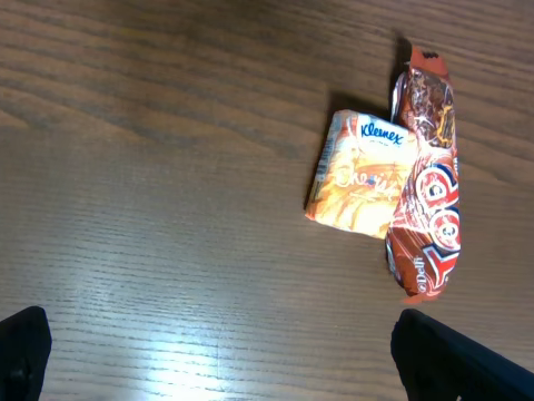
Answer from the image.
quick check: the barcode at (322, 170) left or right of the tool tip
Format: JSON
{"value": "right"}
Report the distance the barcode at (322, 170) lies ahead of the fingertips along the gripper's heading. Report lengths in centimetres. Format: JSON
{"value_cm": 15.3}
